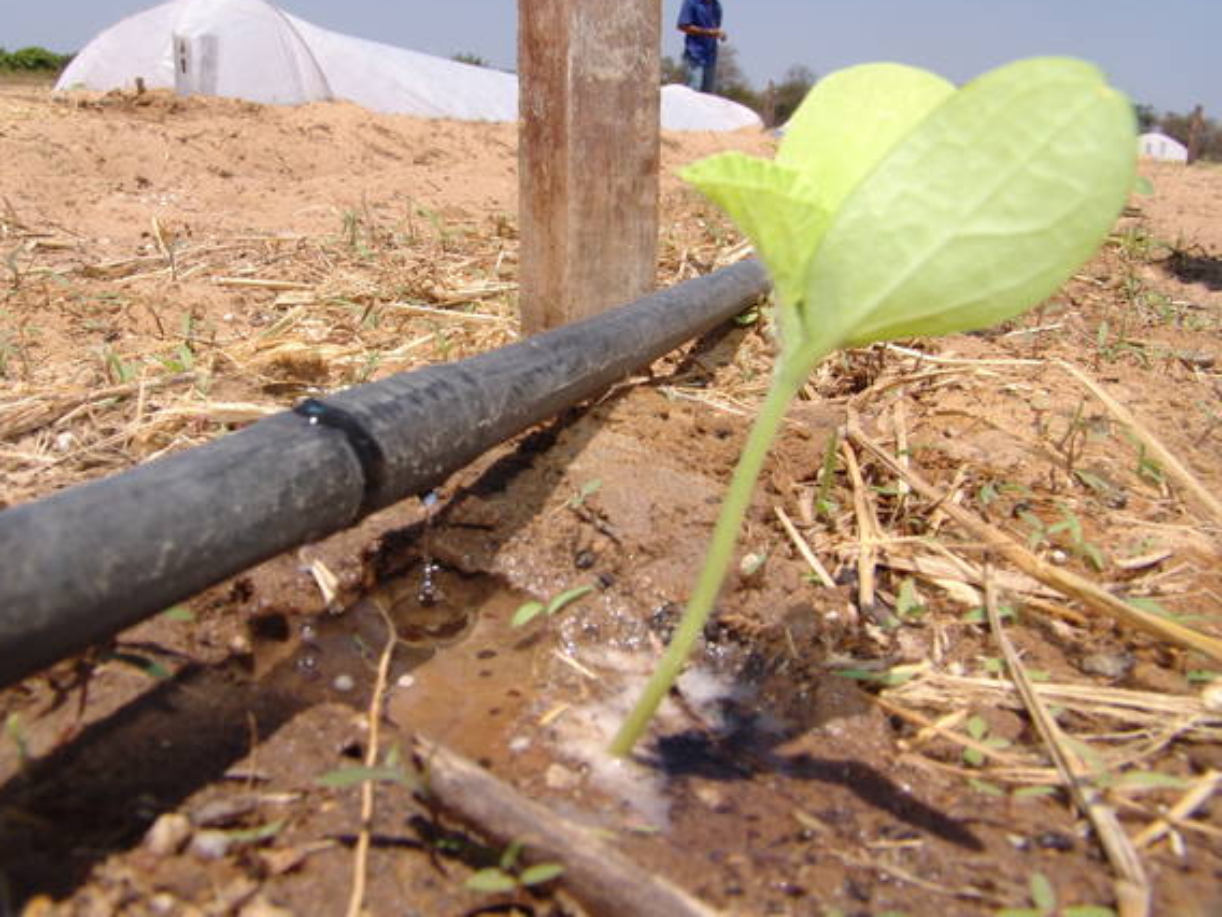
From the lens, the young plant stem at (719, 547) is about fourteen centimetres away.
Of the pair pixel (61, 756) and the small puddle at (504, 679), the one farther out is the small puddle at (504, 679).
The green sprout at (908, 233) lies at roughly thirteen centimetres from the camera.
The distance of the green sprout at (908, 233) from the small puddle at (504, 679) is about nine centimetres.
